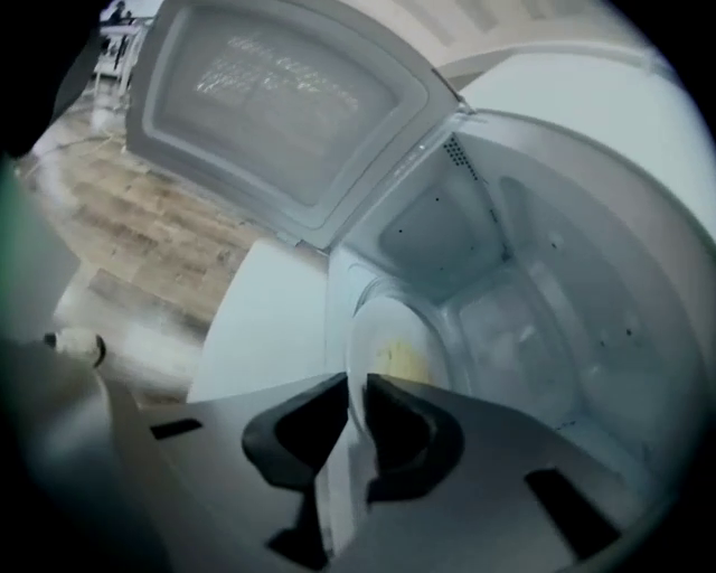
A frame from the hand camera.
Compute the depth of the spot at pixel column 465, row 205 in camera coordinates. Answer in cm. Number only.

18

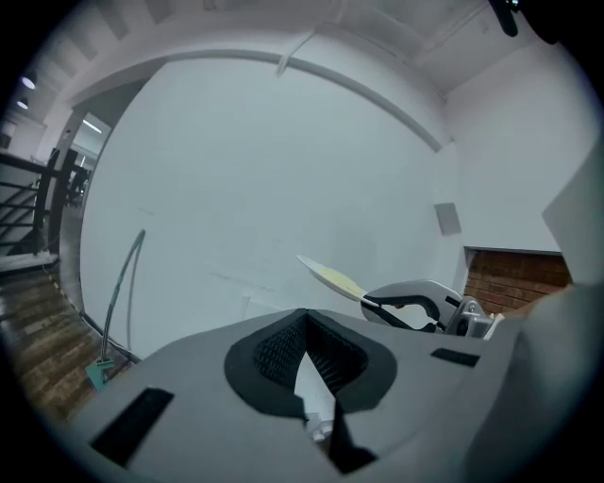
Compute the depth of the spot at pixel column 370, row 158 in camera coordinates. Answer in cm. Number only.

61

